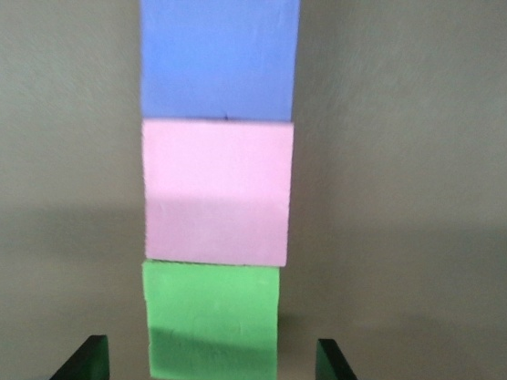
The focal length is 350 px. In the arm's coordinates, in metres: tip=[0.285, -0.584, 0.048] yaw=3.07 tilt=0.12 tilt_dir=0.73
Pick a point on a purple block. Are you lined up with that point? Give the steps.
Purple block: at (217, 193)
Spot straight below the gripper: (213, 356)
Gap right in the image ~ 0.006 m
Gap up in the image ~ 0.077 m
Image right, in the arm's axes = (cos(yaw), sin(yaw)) = (cos(3.07), sin(3.07)) = (-0.997, 0.072)
Image up, in the arm's axes = (-sin(yaw), cos(yaw)) = (-0.072, -0.997)
Move = gap right * image right + gap up * image up = 0.006 * (-0.997, 0.072) + 0.077 * (-0.072, -0.997) = (-0.012, -0.076) m
New position = tip + move = (0.285, -0.584) + (-0.012, -0.076) = (0.273, -0.660) m
Length of the move = sqrt((-0.012)**2 + (-0.076)**2) = 0.077 m
Lined up (within 0.02 m)? 0.077 >= 0.02, so no
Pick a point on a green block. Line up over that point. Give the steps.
Green block: at (212, 313)
Spot straight below the gripper: (213, 356)
Gap right in the image ~ 0.001 m
Gap up in the image ~ 0.024 m
Image right, in the arm's axes = (cos(yaw), sin(yaw)) = (cos(3.07), sin(3.07)) = (-0.997, 0.072)
Image up, in the arm's axes = (-sin(yaw), cos(yaw)) = (-0.072, -0.997)
Move = gap right * image right + gap up * image up = 0.001 * (-0.997, 0.072) + 0.024 * (-0.072, -0.997) = (-0.003, -0.024) m
New position = tip + move = (0.285, -0.584) + (-0.003, -0.024) = (0.282, -0.608) m
Length of the move = sqrt((-0.003)**2 + (-0.024)**2) = 0.024 m
Lined up before the move (within 0.02 m)? 0.024 >= 0.02, so no
